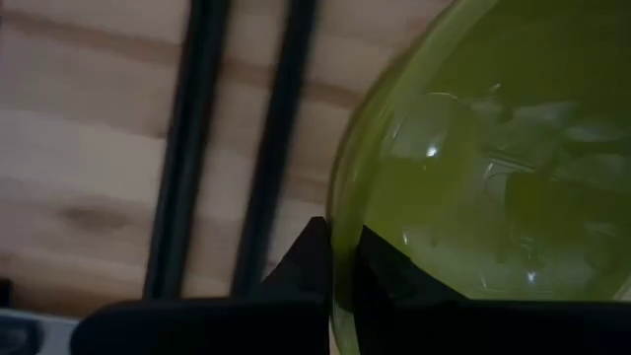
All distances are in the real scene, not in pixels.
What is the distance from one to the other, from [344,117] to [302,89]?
0.036 m

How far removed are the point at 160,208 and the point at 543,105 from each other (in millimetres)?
218

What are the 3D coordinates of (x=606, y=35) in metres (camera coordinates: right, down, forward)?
(0.113, -0.057, 0.124)

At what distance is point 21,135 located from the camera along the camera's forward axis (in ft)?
0.677

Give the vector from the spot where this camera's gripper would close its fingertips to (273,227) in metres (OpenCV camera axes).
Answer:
(-0.042, 0.015, 0.120)

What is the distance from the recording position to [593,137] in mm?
135

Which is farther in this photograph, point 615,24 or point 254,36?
point 254,36

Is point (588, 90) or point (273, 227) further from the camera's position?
point (273, 227)

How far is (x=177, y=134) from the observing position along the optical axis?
0.675 feet

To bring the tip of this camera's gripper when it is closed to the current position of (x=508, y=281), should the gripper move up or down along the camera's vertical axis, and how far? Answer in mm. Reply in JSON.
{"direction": "down", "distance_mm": 27}

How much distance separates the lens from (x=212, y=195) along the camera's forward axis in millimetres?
221

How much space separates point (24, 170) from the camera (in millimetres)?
209

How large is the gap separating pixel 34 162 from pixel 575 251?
31.6cm

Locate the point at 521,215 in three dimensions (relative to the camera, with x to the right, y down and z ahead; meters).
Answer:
(0.090, 0.016, 0.140)

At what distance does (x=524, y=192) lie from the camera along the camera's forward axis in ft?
0.455

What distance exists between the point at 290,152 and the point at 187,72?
84mm

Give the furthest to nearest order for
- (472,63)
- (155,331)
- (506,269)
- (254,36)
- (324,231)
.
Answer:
(254,36) > (506,269) > (472,63) > (324,231) > (155,331)

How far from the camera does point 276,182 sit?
0.718 ft

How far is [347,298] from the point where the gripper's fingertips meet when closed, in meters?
0.024

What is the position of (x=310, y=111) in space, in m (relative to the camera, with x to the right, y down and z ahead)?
(-0.006, -0.048, 0.223)

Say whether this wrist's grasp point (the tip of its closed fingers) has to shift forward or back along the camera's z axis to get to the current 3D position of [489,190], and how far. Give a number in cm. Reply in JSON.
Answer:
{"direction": "forward", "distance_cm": 2.8}

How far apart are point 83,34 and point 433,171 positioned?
22.6 centimetres

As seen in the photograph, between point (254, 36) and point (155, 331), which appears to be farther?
point (254, 36)

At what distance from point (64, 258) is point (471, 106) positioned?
0.269 metres

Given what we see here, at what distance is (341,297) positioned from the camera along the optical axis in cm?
9.0

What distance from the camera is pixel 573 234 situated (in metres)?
0.143

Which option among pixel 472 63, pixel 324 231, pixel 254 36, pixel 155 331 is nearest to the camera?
pixel 155 331
